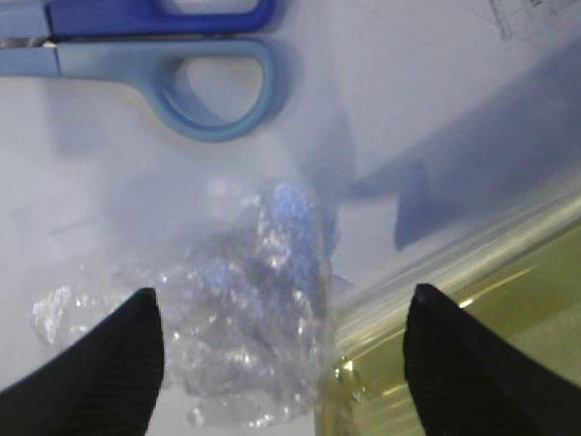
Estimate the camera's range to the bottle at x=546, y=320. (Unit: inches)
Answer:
The distance between the lens and the bottle at x=546, y=320 is 6.4 in.
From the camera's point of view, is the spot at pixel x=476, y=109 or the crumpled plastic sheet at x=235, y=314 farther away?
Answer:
Of the two, the crumpled plastic sheet at x=235, y=314 and the spot at pixel x=476, y=109, the farther is the crumpled plastic sheet at x=235, y=314.
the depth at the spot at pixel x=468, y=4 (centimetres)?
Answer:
The camera sees the spot at pixel x=468, y=4 at a depth of 12.0 cm.
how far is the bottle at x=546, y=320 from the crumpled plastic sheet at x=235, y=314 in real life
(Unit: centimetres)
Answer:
The actual distance between the crumpled plastic sheet at x=235, y=314 and the bottle at x=546, y=320 is close to 10.4 cm.
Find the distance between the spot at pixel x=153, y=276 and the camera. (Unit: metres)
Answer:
Relative to the camera, the spot at pixel x=153, y=276 sits at a depth of 0.156 m.
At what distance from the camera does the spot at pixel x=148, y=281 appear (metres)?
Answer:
The camera sees the spot at pixel x=148, y=281 at a depth of 0.157 m.
